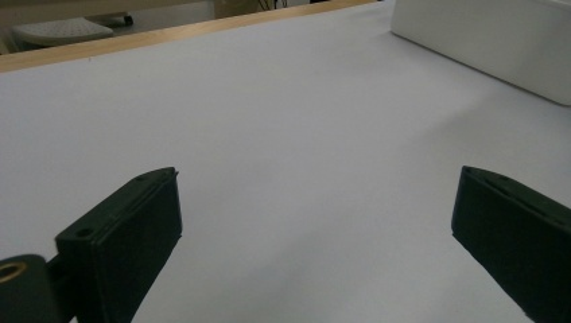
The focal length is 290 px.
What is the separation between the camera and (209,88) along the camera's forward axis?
0.298m

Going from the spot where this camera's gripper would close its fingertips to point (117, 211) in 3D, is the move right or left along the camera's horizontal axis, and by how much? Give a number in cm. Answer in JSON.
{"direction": "left", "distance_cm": 4.8}

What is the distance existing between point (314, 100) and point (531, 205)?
244 millimetres

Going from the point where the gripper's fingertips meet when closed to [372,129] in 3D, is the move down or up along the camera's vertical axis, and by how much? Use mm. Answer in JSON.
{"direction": "up", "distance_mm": 36}

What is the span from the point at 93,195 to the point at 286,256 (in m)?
0.132

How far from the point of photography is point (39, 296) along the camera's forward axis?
0.048 meters

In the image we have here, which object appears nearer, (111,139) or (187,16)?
(111,139)

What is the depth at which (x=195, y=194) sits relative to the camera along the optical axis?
0.199 m

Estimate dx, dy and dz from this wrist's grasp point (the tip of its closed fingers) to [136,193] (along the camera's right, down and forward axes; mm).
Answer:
(-48, 2, -39)

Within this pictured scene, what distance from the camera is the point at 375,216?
7.85 inches

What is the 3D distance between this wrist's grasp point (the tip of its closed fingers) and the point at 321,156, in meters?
0.127

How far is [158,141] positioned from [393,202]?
0.188m

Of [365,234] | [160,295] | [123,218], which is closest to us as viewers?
[123,218]

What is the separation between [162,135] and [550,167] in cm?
33.5

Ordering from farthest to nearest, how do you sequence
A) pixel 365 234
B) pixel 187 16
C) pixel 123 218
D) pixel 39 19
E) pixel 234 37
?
1. pixel 187 16
2. pixel 39 19
3. pixel 234 37
4. pixel 365 234
5. pixel 123 218

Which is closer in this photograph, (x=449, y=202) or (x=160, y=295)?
(x=160, y=295)

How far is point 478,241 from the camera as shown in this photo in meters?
0.082

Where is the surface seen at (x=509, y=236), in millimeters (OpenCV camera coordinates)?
(56, 19, 72)

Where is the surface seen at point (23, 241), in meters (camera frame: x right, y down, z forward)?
(-0.148, 0.046, 0.164)

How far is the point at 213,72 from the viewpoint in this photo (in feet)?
1.061

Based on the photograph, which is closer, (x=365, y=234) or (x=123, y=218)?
(x=123, y=218)

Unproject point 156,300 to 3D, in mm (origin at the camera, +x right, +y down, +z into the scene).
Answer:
(-65, 71, 148)

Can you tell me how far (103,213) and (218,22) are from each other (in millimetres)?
491

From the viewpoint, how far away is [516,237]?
7.1cm

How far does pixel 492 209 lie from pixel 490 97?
331 mm

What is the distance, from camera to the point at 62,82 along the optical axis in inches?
11.10

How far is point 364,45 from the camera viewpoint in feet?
1.370
